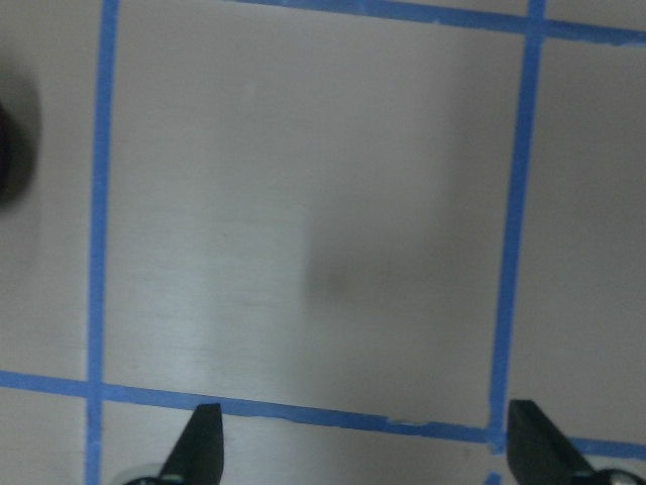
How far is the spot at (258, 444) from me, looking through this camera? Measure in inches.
The depth is 11.0 inches.

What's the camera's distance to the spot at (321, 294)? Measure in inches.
Roughly 10.8 inches.

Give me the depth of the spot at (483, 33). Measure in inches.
Roughly 10.5 inches from the viewpoint.

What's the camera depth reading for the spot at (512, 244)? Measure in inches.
Around 10.7 inches.

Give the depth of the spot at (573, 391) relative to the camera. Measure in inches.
Maybe 10.8 inches.

